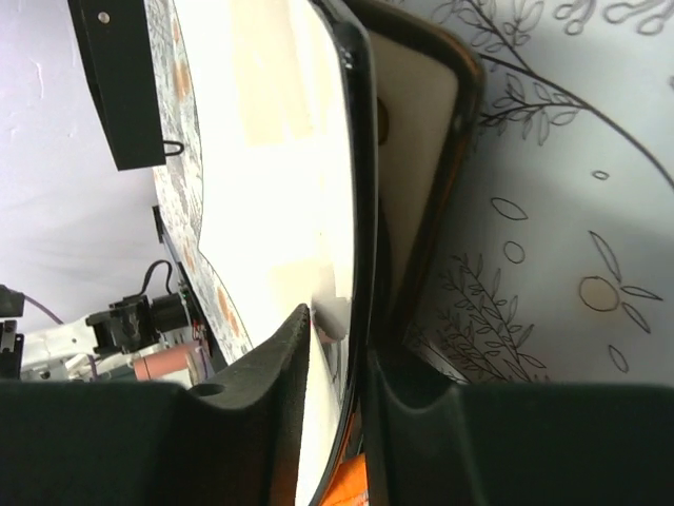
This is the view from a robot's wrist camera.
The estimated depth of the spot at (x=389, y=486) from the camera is 78 mm.
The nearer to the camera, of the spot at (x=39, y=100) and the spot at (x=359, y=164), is the spot at (x=359, y=164).
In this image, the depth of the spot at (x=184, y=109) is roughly 414 mm.
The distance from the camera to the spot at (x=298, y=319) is 125 mm.
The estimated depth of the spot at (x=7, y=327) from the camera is 390 mm.
